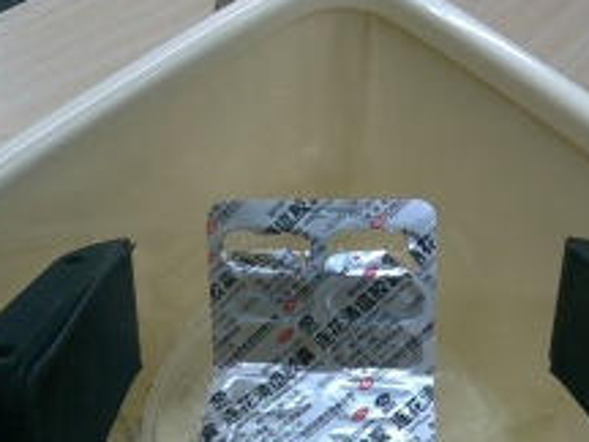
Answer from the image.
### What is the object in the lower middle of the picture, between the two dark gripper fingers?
A foil blister pack

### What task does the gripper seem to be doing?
It seems to be lining up to pick up a blister pack of medicine from a cream-coloured bin.

### Measure how far the spot at pixel (325, 47) and the spot at pixel (107, 64) are from each other. Use centimeters. Say it as you would aloud.
nineteen centimetres

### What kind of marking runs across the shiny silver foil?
Dark Chinese characters are printed diagonally across it, with small red marks in between.

### The spot at pixel (9, 156) or the point at (544, 83): which one is nearer the camera?
the spot at pixel (9, 156)

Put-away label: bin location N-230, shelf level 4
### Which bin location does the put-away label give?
N-230

